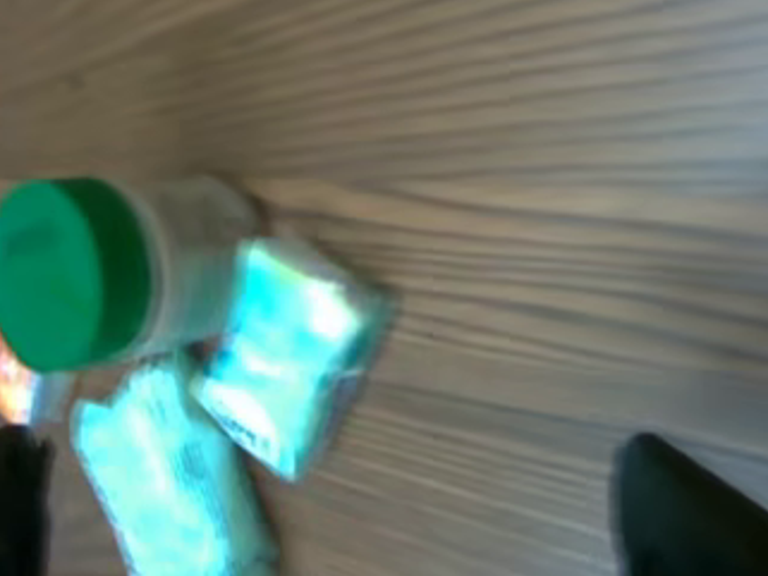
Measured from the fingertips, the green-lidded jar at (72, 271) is 175 millimeters away.
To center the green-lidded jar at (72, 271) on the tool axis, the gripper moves 89 millimeters left and 56 millimeters down.
